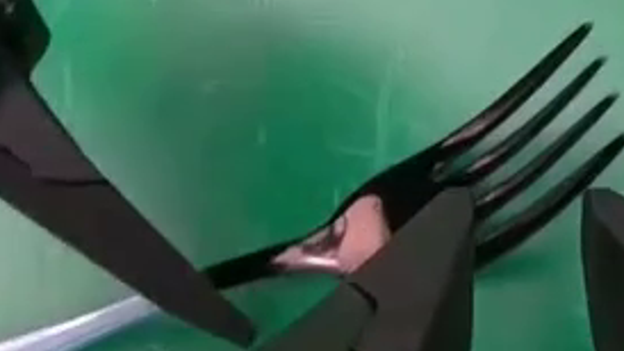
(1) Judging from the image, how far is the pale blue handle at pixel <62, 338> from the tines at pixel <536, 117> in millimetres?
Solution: 118
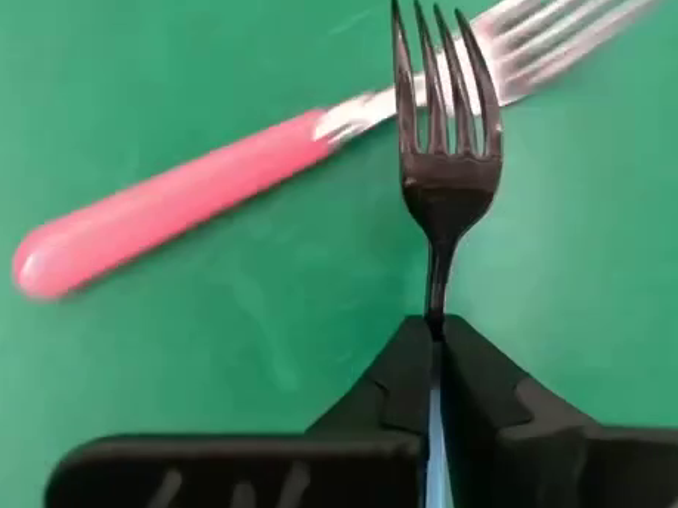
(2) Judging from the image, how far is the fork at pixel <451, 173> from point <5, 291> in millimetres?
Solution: 140
